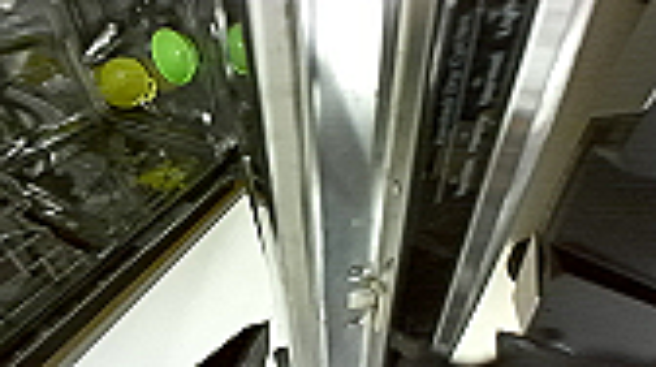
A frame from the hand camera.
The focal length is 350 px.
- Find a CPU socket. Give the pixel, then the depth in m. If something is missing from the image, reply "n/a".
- n/a
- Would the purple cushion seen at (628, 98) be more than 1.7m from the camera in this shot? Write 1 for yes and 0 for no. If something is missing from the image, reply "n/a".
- n/a
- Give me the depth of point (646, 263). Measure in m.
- roughly 0.508m
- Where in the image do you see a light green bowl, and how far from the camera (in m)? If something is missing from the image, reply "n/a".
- (173, 56), 0.774m
